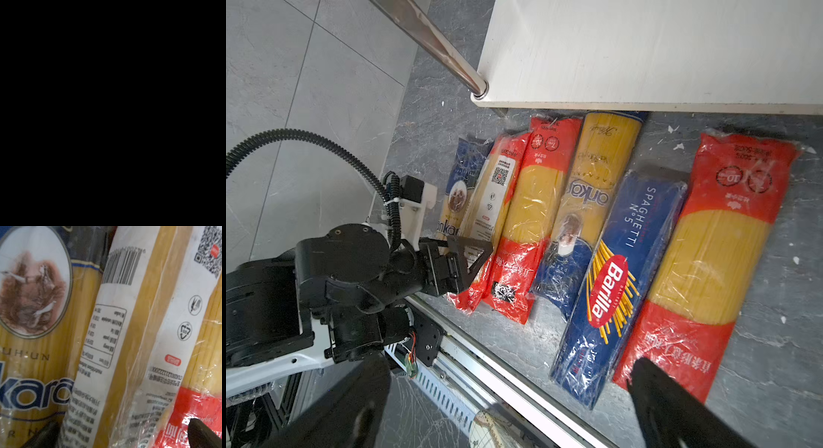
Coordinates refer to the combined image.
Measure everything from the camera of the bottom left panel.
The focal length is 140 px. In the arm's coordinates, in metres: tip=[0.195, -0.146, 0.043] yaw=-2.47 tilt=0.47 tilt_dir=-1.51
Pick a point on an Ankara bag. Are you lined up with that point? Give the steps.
Ankara bag: pixel (8, 337)
Spot straight below the gripper: (123, 431)
Offset right in the image ≈ -0.062 m
Offset up in the image ≈ 0.057 m
Image right, in the arm's axes = (cos(yaw), sin(yaw)) = (cos(-2.47), sin(-2.47)) = (-0.783, -0.622)
Image up, in the arm's axes = (-sin(yaw), cos(yaw)) = (0.622, -0.783)
Move = offset right × image right + offset up × image up = -0.062 × (-0.783, -0.622) + 0.057 × (0.622, -0.783) = (0.084, -0.006) m
Target = tip + move = (0.195, -0.146) + (0.084, -0.006) = (0.279, -0.152) m
Distance to move = √(0.084² + (-0.006)²) = 0.084 m
Lined up (within 0.02 m)? 0.084 ≥ 0.02, so no
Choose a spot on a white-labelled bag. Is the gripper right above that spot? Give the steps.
White-labelled bag: pixel (141, 337)
Spot straight below the gripper: (123, 431)
Offset right in the image ≈ 0.006 m
Offset up in the image ≈ 0.058 m
Image right, in the arm's axes = (cos(yaw), sin(yaw)) = (cos(-2.47), sin(-2.47)) = (-0.783, -0.622)
Image up, in the arm's axes = (-sin(yaw), cos(yaw)) = (0.622, -0.783)
Move = offset right × image right + offset up × image up = 0.006 × (-0.783, -0.622) + 0.058 × (0.622, -0.783) = (0.031, -0.049) m
Target = tip + move = (0.195, -0.146) + (0.031, -0.049) = (0.226, -0.195) m
Distance to move = √(0.031² + (-0.049)²) = 0.058 m
Lined up (within 0.02 m)? 0.058 ≥ 0.02, so no
